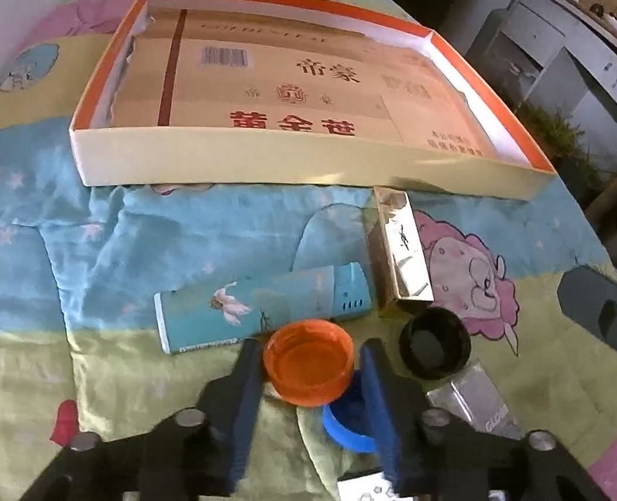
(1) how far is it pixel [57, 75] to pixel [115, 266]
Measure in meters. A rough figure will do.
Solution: 0.17 m or so.
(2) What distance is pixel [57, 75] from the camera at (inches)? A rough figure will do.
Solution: Somewhere near 7 in.
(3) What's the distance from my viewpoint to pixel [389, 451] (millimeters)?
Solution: The camera is 72 mm from pixel [389, 451].
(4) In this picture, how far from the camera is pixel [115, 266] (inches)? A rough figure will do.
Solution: About 5 in.
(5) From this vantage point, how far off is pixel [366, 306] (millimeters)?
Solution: I'd say 138 mm.
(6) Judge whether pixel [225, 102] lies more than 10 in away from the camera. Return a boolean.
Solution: False
